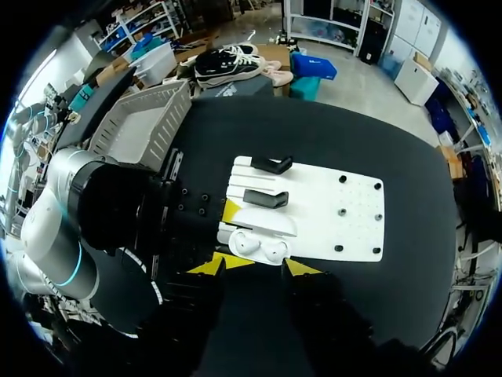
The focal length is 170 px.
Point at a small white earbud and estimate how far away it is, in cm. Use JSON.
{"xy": [246, 245], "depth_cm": 12.1}
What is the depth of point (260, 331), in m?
0.219
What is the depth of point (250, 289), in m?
0.242
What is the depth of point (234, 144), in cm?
32.2
